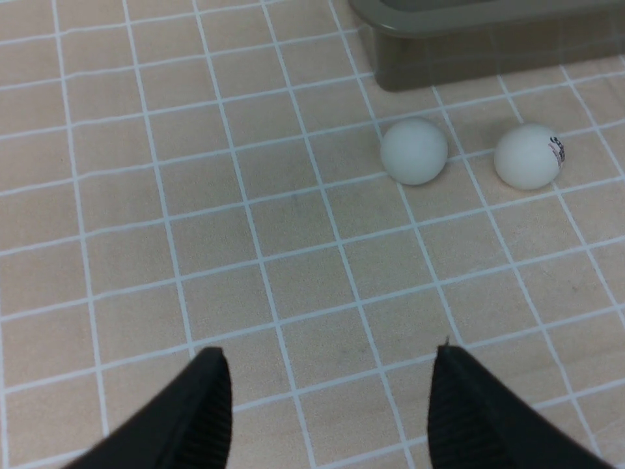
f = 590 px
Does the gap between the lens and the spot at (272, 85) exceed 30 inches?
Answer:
No.
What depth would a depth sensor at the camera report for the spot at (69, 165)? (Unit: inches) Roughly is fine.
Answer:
About 14 inches.
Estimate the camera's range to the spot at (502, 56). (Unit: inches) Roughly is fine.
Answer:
About 15 inches.
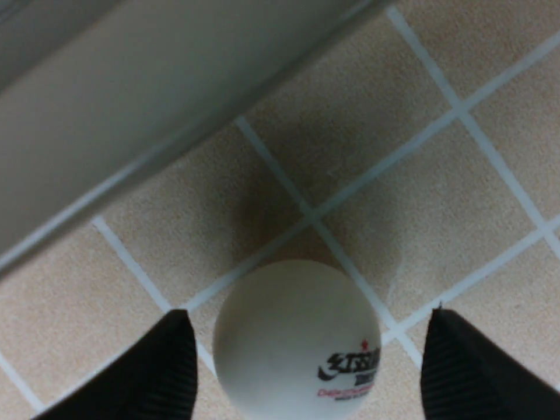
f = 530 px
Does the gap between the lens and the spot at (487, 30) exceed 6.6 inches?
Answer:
No.
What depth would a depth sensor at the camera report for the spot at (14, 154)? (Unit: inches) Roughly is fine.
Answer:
About 2 inches.
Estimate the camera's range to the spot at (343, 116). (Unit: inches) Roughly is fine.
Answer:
About 5 inches.
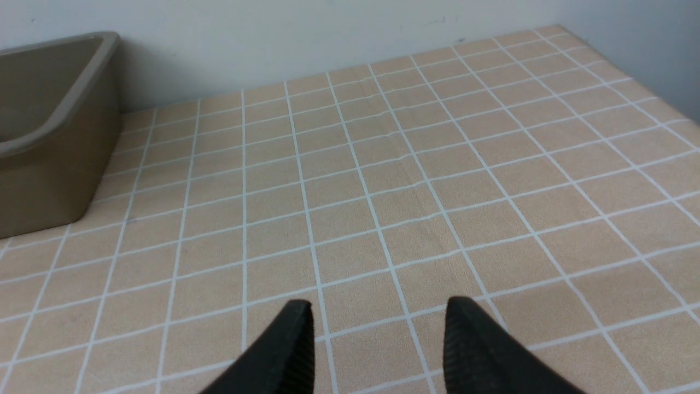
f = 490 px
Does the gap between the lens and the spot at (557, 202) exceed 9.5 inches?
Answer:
Yes.
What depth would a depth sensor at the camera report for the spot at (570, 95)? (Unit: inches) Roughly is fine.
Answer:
About 18 inches.
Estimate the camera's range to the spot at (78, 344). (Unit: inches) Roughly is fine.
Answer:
About 12 inches.
